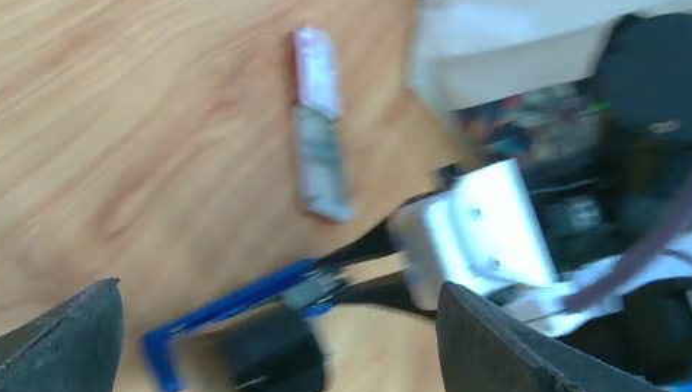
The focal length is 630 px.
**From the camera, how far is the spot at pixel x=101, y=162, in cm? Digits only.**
31

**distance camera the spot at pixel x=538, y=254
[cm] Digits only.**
24

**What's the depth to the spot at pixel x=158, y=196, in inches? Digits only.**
13

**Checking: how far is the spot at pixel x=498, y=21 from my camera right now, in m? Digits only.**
0.63

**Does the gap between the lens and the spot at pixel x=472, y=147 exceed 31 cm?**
yes

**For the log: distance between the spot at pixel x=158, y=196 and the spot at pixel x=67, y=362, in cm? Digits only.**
24

